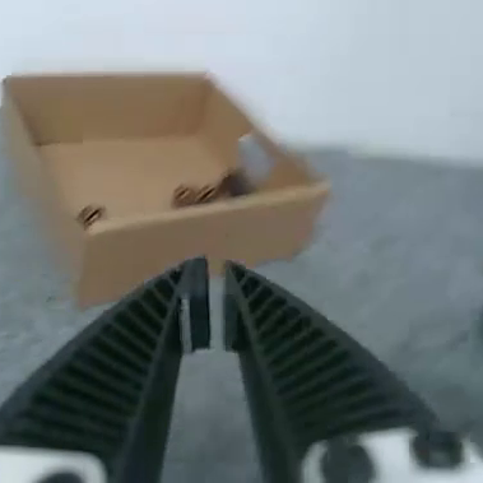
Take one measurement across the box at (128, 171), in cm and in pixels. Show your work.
Real size ≈ 19.9 cm
Edges: (28, 196), (268, 137)
Size in the image = √((268 − 28)² + (196 − 137)²) = 247 px
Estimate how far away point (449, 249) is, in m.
0.53
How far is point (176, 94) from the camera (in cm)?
53.6
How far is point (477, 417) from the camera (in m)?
0.38
